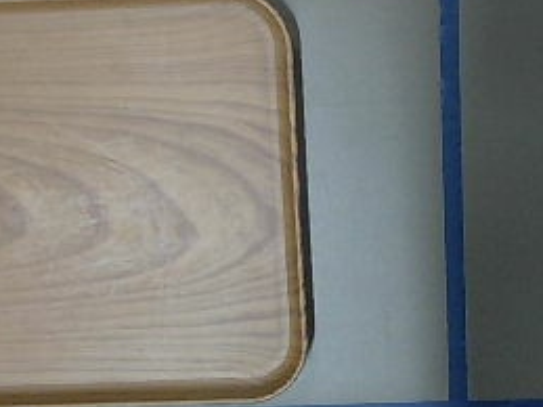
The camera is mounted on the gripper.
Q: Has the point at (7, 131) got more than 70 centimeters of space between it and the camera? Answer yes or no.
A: no
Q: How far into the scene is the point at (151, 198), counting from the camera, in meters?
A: 0.524 meters
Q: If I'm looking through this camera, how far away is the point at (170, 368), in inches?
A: 21.4 inches
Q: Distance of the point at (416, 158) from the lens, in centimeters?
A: 50.7 centimeters
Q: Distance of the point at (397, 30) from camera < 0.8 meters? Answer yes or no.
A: yes
